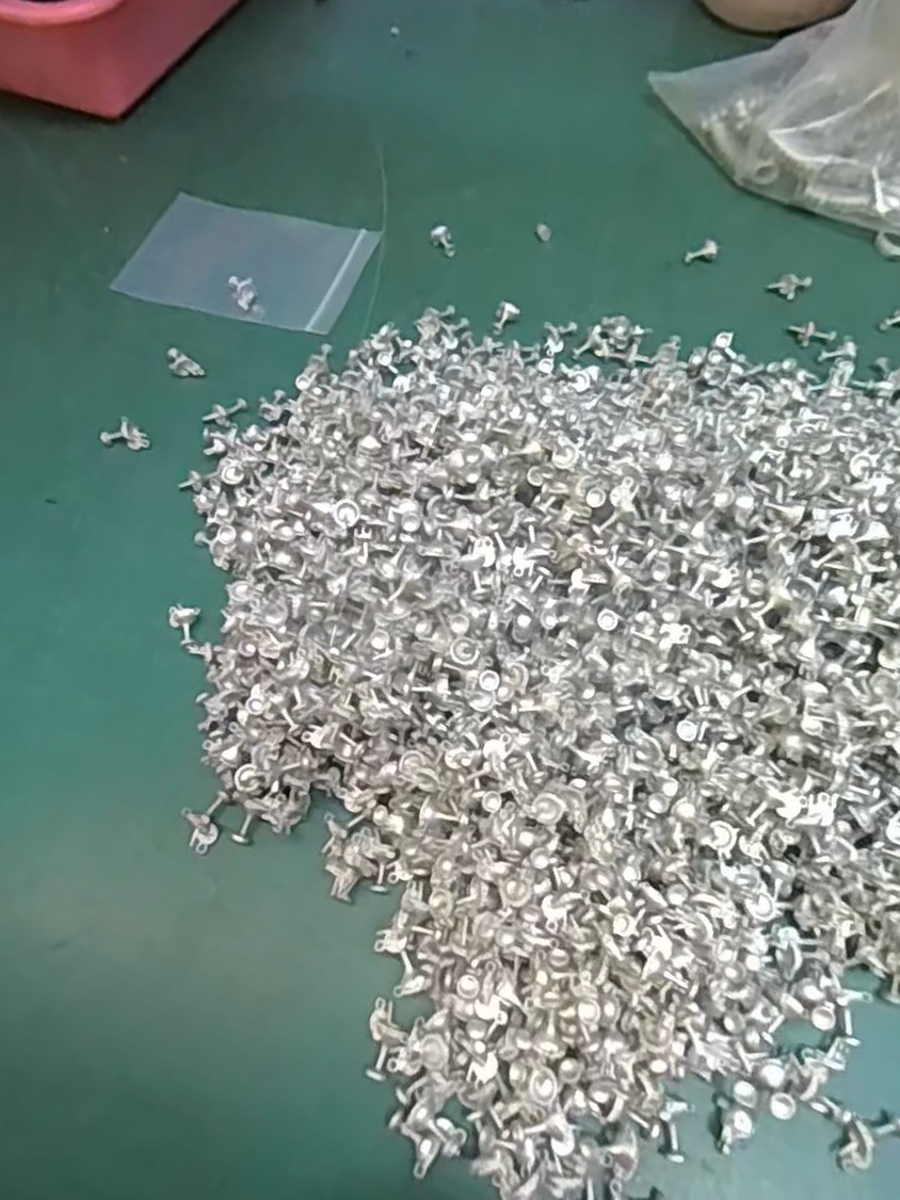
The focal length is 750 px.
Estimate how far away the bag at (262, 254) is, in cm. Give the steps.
Edge pixels: (110, 287), (378, 234)
Actual span: about 14.3 cm
Apparent span = sqrt((378 - 110)^2 + (287 - 234)^2) = 273 px
Distance = focal length * actual span / apparent span = 750 * 14.3 / 273 = 39.3 cm
